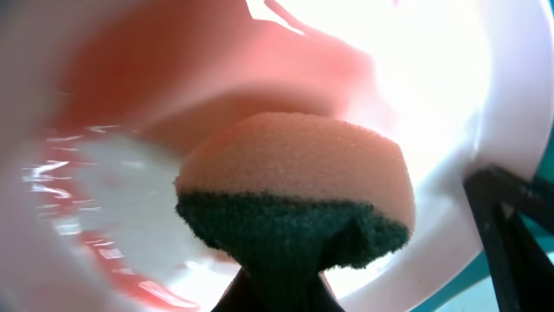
<question>Can you tell how far pixel x=148, y=29 is from the camera?</question>
<answer>71 millimetres</answer>
<question>Is pixel x=347, y=106 or is pixel x=274, y=249 the farther one from the camera?</question>
<answer>pixel x=347, y=106</answer>
<question>Can you tell if pixel x=177, y=82 is more than 100 millimetres away from the camera? (Y/N)</question>
<answer>N</answer>
<question>Taking 37 millimetres as the threshold, is pixel x=196, y=91 beyond it from the camera? (Y/N)</question>
<answer>Y</answer>
<question>How far does pixel x=23, y=170 lie from the point of view of this shot?</question>
<answer>79 millimetres</answer>
